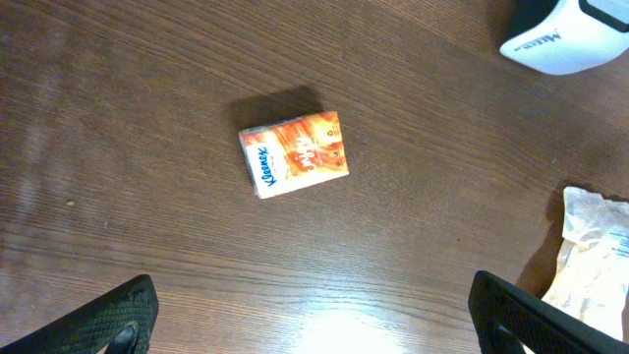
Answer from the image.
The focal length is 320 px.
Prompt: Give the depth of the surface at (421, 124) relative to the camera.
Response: 29.8 cm

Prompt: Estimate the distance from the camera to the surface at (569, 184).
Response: 36.1 cm

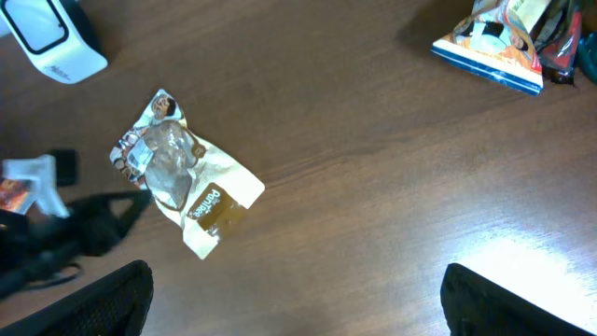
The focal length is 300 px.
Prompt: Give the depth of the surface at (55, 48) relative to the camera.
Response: 44.6 cm

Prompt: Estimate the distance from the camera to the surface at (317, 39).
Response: 46.2 cm

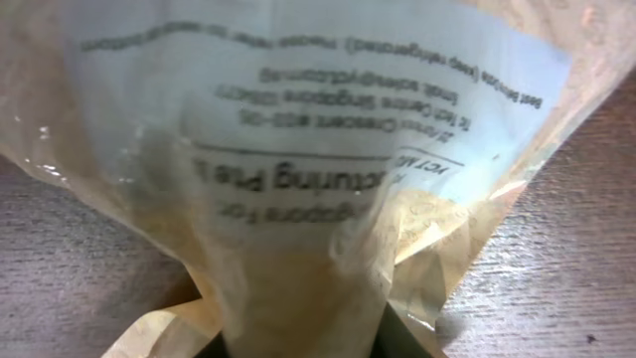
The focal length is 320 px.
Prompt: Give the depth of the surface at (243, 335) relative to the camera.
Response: 6.1 cm

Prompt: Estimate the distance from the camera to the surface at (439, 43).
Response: 6.7 cm

